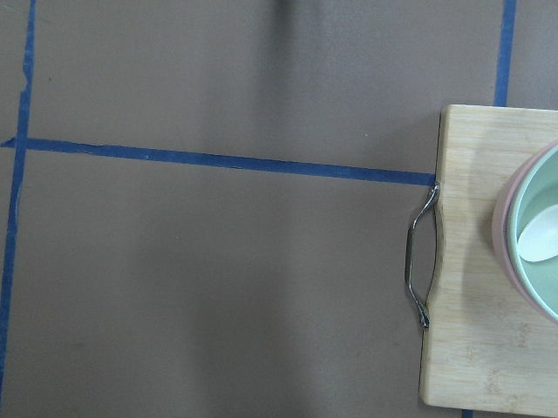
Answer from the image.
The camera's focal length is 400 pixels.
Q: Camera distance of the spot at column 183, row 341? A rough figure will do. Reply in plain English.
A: From where the picture was taken, the spot at column 183, row 341 is about 35 cm away.
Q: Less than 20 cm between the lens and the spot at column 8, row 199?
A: no
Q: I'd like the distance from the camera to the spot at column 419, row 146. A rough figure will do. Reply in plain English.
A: The scene depth at the spot at column 419, row 146 is 33 cm.
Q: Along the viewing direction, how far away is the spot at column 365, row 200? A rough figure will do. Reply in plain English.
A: The distance between the lens and the spot at column 365, row 200 is 34 cm.
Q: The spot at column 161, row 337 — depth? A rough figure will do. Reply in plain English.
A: The camera sees the spot at column 161, row 337 at a depth of 35 cm.
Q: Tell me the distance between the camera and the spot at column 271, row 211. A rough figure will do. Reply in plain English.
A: The spot at column 271, row 211 is at a depth of 34 cm.
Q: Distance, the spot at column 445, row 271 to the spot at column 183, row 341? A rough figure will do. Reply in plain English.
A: Between the spot at column 445, row 271 and the spot at column 183, row 341, the distance is 22 cm.
